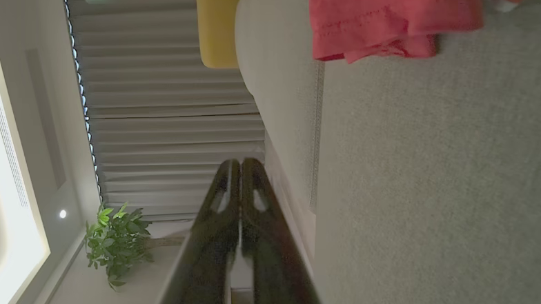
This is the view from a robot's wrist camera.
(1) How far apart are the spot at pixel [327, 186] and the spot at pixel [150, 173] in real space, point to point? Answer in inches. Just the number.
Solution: 155.8
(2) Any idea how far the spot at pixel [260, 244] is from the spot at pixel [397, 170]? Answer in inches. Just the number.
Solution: 6.7
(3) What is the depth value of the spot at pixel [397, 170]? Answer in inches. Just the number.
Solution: 8.8
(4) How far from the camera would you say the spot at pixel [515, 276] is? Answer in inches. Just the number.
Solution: 5.7
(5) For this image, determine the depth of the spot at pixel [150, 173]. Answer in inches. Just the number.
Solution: 158.4
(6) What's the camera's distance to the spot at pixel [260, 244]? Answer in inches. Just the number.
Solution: 2.8
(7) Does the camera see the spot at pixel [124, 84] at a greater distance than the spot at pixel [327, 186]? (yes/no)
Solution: Yes.
